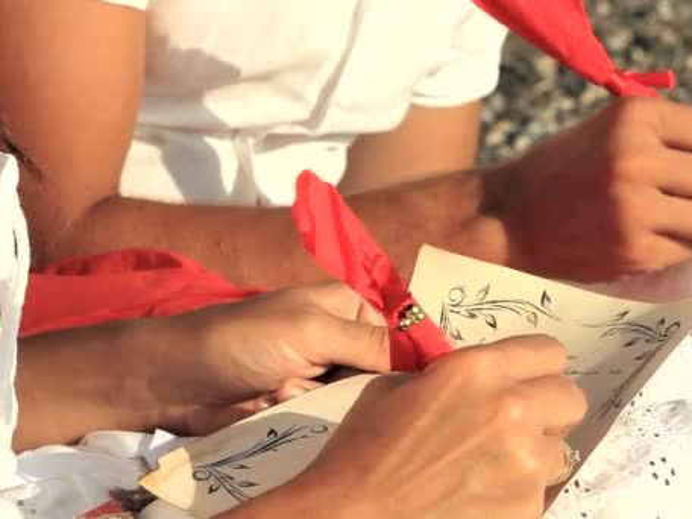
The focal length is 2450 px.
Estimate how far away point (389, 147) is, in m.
1.45
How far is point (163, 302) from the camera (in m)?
1.14
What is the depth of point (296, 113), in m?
1.31
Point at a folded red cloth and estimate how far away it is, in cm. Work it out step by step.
Location: (120, 289)
Edge pixels: (26, 298), (260, 289)
Size in pixels = sqrt((260 - 26)^2 + (298 - 289)^2) = 234 px
True size ≈ 11.0 cm
Depth = focal length * true size / size in pixels = 2450 * 11.0 / 234 = 115.2 cm
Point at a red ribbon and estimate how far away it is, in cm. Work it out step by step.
Location: (363, 269)
Edge pixels: (298, 178), (431, 361)
Size in pixels = sqrt((431 - 298)^2 + (361 - 178)^2) = 226 px
True size ≈ 9.1 cm
Depth = focal length * true size / size in pixels = 2450 * 9.1 / 226 = 98.7 cm
